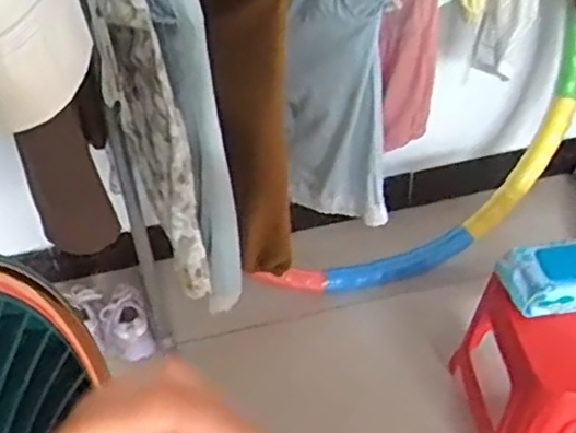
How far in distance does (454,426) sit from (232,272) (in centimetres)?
61.2

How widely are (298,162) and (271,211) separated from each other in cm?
8.2

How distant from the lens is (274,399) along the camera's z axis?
1.354 meters

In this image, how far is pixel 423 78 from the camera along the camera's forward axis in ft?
2.907

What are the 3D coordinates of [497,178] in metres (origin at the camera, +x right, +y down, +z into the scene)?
(0.472, -0.084, 1.624)

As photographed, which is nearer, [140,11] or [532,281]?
[140,11]

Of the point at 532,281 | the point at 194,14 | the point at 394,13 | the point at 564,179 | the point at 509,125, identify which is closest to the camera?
the point at 194,14

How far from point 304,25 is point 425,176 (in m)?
0.818

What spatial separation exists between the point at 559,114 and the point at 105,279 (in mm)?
945

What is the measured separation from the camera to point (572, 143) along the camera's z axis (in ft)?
5.460

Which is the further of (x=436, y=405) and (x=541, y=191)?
(x=541, y=191)

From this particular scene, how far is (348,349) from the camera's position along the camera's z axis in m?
1.357

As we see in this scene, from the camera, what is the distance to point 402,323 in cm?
135.5

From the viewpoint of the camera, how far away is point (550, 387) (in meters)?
0.936

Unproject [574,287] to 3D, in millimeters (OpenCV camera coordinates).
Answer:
(389, 97, 982)

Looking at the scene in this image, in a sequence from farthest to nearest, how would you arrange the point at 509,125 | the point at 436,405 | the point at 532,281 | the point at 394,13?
the point at 509,125 → the point at 436,405 → the point at 532,281 → the point at 394,13

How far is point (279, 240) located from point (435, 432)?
53.7cm

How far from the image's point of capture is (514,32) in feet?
3.473

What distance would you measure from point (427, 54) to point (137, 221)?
0.543 m

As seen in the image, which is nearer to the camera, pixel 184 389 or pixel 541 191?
pixel 184 389

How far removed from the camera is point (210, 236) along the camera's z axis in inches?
35.55

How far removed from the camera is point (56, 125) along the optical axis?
676 millimetres

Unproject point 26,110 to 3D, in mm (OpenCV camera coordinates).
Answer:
(-253, -102, 656)
